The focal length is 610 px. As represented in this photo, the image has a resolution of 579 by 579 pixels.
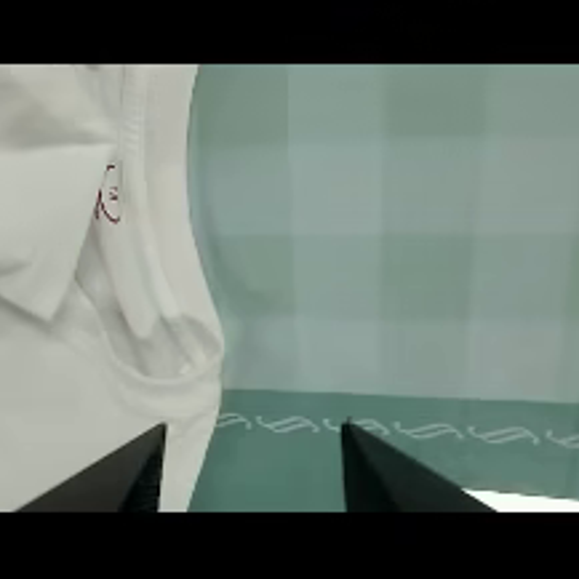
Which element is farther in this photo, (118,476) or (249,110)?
(249,110)

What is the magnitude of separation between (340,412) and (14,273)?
0.189 meters

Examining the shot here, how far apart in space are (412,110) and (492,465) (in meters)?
0.186

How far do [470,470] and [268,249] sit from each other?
0.161 m

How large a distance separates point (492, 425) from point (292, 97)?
0.632 ft

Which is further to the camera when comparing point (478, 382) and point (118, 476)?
point (478, 382)

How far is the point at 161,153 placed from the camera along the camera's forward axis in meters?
0.295

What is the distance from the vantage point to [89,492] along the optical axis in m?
0.135

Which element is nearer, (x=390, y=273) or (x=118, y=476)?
(x=118, y=476)

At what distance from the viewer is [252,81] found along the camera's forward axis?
11.11 inches

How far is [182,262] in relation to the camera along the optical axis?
310 millimetres

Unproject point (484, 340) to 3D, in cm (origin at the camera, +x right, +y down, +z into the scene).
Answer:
(9.6, 2.5, 30.8)

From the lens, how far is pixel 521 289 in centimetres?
30.0

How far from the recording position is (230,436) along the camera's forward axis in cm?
34.3

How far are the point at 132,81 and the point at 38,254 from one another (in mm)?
102

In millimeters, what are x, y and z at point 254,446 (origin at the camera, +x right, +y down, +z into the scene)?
(-20, 89, 342)

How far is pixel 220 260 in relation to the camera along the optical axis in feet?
1.015

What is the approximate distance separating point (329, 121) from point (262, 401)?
0.491ft

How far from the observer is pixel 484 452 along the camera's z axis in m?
0.326

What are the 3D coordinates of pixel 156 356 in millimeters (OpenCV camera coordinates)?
(-73, 36, 330)

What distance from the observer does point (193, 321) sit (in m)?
0.321
